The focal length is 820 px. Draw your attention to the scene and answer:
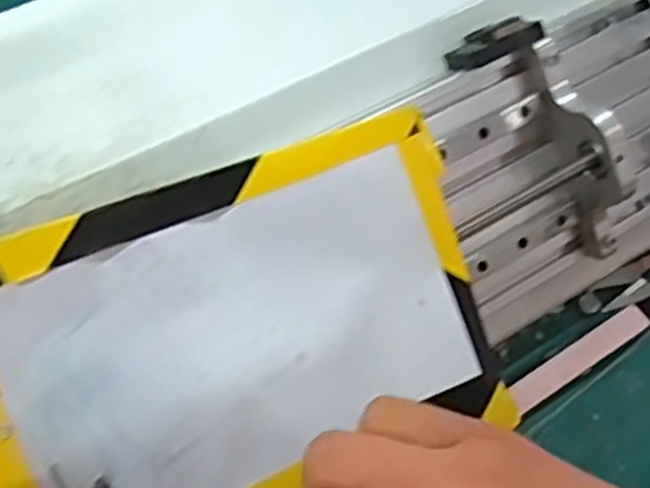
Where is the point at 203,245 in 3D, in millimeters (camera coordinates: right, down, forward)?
(-48, 0, 333)

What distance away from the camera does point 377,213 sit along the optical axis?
1.139 feet

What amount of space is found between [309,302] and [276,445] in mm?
58

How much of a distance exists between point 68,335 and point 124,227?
4.5 centimetres

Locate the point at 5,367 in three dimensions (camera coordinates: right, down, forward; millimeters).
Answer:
(-115, 45, 313)

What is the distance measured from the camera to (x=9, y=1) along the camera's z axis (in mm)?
636

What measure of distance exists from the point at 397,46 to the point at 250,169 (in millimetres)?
110

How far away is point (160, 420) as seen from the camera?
32.6 centimetres

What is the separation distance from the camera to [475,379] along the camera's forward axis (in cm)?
35.2

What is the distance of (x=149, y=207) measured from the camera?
1.079 feet

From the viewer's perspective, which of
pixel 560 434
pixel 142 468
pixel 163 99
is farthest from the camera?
pixel 560 434

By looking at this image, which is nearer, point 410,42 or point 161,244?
point 161,244

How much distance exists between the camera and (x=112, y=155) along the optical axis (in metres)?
0.363

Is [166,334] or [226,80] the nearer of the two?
[166,334]

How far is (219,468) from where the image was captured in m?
0.330

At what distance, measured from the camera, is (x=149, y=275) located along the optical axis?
1.078 ft

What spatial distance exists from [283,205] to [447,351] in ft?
0.306

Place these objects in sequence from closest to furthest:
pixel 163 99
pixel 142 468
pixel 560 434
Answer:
pixel 142 468, pixel 163 99, pixel 560 434

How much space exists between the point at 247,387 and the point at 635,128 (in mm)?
269

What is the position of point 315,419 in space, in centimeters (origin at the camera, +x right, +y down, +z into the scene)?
(-0.3, 7.1, 33.8)

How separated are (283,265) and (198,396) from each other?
0.061m

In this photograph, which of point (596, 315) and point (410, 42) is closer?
point (410, 42)

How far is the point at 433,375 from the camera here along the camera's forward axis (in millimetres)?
350
